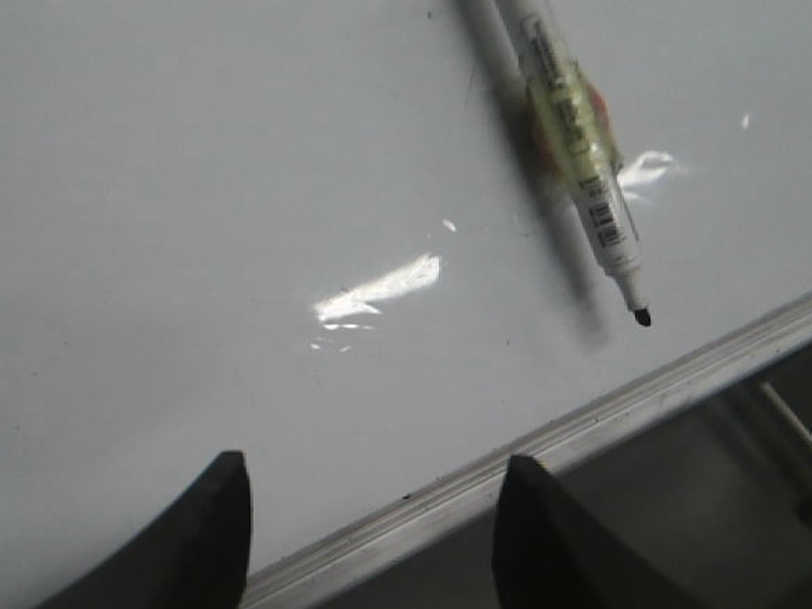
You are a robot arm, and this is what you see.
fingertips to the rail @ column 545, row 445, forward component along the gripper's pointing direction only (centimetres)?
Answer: 12.0 centimetres
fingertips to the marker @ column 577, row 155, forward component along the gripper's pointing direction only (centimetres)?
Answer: 12.2 centimetres
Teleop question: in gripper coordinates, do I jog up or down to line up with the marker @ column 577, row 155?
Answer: up
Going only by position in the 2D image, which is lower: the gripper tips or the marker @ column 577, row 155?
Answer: the gripper tips
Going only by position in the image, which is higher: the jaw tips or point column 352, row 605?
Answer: the jaw tips
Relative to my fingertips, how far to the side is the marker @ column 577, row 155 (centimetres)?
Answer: 6.4 centimetres right
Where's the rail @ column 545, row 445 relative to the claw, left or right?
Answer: right
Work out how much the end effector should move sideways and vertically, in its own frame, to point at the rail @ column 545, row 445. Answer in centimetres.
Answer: 6.3 centimetres right, 6.4 centimetres down
